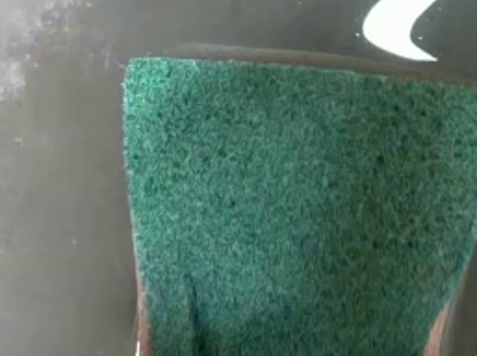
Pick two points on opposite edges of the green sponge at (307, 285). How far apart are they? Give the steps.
Actual span ≈ 4.6 cm
Endpoints: (143, 282), (453, 289)
Apparent span = sqrt((453 - 143)^2 + (289 - 282)^2) = 310 px
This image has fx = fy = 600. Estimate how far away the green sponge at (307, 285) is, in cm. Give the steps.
Distance = focal length * actual span / apparent span = 600 * 4.6 / 310 = 8.9 cm
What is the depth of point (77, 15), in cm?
11.6
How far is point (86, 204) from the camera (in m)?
0.119
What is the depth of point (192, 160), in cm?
8.8
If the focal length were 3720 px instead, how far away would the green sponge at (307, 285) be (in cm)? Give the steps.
Distance = focal length * actual span / apparent span = 3720 * 4.6 / 310 = 55.2 cm
